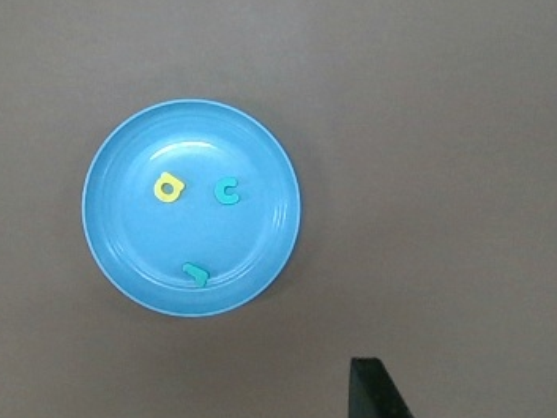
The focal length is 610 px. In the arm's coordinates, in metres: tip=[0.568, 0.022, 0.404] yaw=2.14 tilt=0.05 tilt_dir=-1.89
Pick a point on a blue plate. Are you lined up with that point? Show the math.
Blue plate: at (193, 191)
Going straight down, the gripper lands at: (215, 186)
Error right in the image: about -0.020 m
Error up in the image: about -0.005 m
Image right, in the arm's axes = (cos(yaw), sin(yaw)) = (cos(2.14), sin(2.14)) = (-0.539, 0.842)
Image up, in the arm's axes = (-sin(yaw), cos(yaw)) = (-0.842, -0.539)
Move = error right * image right + error up * image up = -0.020 * (-0.539, 0.842) + (-0.005) * (-0.842, -0.539) = (0.015, -0.014) m
New position = tip + move = (0.568, 0.022) + (0.015, -0.014) = (0.583, 0.008) m
Length of the move = sqrt(0.015^2 + (-0.014)^2) = 0.021 m
Lined up (within 0.02 m)? 0.021 >= 0.02, so no
